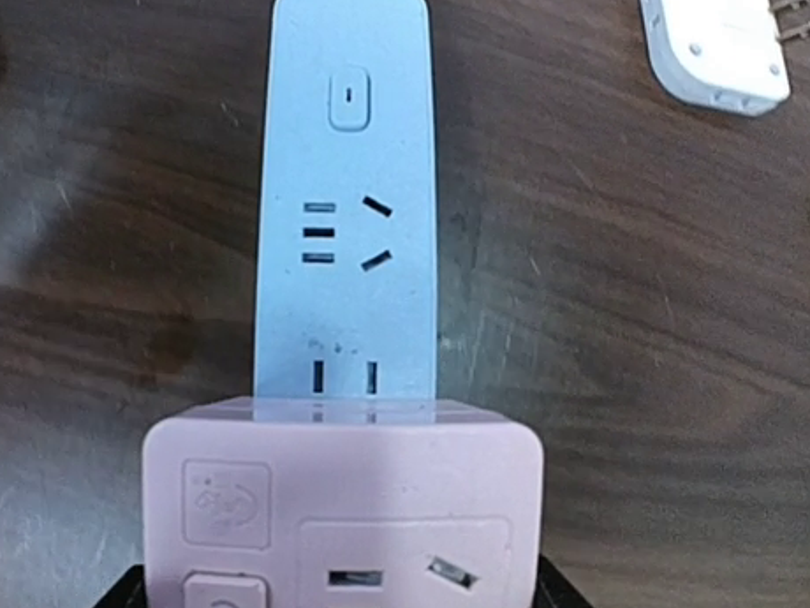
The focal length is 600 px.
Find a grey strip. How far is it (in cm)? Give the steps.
Location: (349, 194)
Edges: (264, 126), (434, 129)
Size in pixels = sqrt((434 - 264)^2 + (129 - 126)^2) = 170 px
True size ≈ 4.3 cm
Distance from the camera = focal length * true size / size in pixels = 600 * 4.3 / 170 = 15.2 cm
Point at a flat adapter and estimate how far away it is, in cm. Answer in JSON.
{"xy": [710, 22], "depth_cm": 16.3}
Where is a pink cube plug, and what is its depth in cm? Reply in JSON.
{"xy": [340, 556], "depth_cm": 7.8}
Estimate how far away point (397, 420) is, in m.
0.091
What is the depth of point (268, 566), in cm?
7.8
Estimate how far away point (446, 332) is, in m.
0.169
